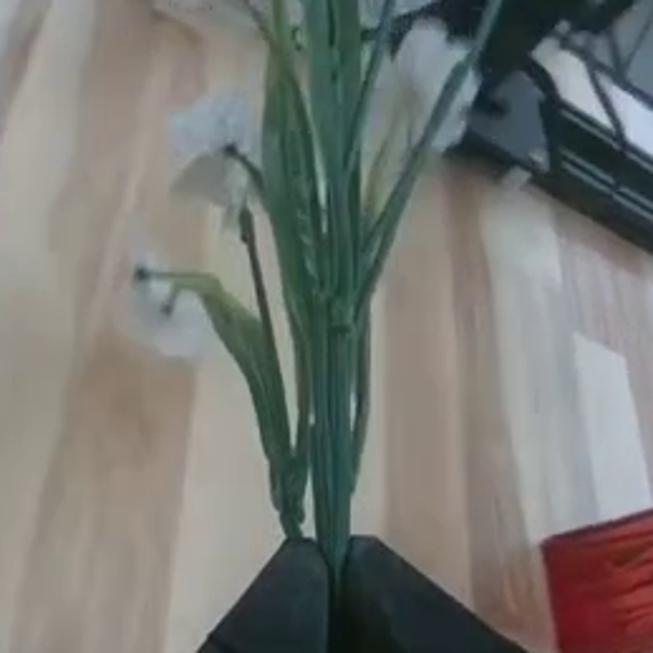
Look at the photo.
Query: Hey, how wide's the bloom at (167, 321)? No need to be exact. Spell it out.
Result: Thirty-seven millimetres.
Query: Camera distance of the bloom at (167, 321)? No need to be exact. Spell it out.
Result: Three hundred seven millimetres.
